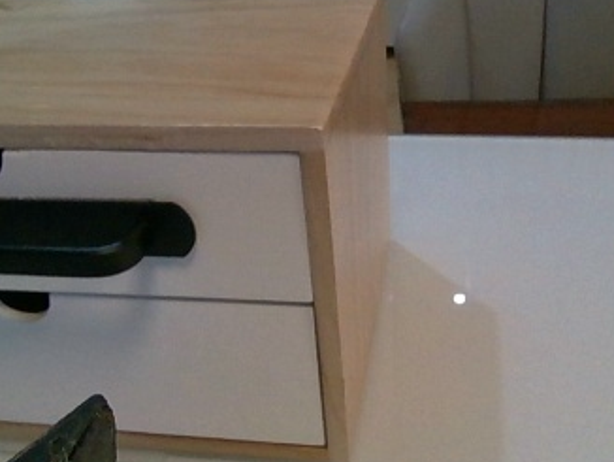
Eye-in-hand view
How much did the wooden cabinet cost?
The photo doesn't show what the cabinet cost, so I can't tell.

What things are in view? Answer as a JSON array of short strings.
["wooden cabinet with white drawers", "black handle", "white glossy surface", "dark gripper tip"]

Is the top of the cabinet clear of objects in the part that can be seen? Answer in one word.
Yes

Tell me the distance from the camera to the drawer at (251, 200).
0.339 m

